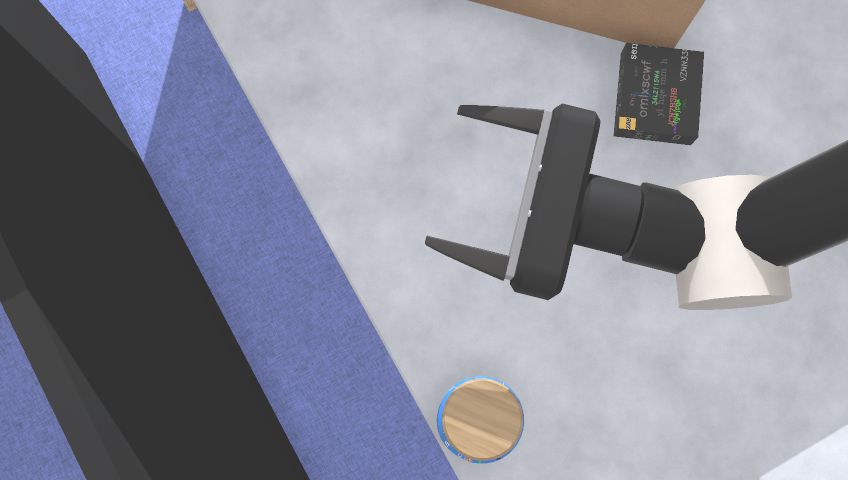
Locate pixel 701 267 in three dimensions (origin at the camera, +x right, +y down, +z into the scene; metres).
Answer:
(0.193, 0.019, 0.680)

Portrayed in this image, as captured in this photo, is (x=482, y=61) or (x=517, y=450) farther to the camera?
(x=482, y=61)

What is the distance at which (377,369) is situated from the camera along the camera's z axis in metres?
1.56

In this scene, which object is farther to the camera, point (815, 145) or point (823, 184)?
point (815, 145)

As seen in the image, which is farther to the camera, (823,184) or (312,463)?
(312,463)

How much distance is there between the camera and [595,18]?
871 mm

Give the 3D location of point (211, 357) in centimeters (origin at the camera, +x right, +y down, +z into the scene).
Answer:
(-27.1, 15.0, 124.9)

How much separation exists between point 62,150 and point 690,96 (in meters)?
0.64

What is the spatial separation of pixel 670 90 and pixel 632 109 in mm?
39

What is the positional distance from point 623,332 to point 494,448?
0.19 metres

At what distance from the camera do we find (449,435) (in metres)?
0.72

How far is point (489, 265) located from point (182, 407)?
393 mm

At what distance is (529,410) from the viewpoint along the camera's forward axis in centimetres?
83.7

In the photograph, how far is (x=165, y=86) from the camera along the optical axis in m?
1.65

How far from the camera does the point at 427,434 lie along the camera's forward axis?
1.54 metres

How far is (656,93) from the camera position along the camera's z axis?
0.86 metres

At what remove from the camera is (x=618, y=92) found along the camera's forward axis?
884 millimetres
